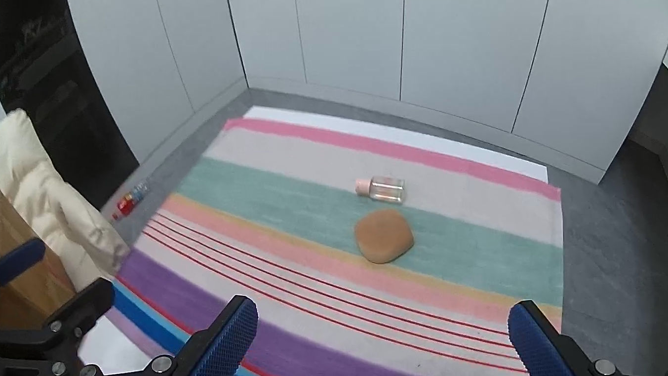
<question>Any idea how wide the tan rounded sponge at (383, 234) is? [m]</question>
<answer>0.062 meters</answer>
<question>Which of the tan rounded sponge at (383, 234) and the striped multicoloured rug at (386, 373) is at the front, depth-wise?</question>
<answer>the striped multicoloured rug</answer>
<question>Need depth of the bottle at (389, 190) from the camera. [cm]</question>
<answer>37.5 centimeters</answer>
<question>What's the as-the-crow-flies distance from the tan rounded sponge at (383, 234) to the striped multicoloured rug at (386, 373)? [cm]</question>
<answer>15.0 centimeters</answer>
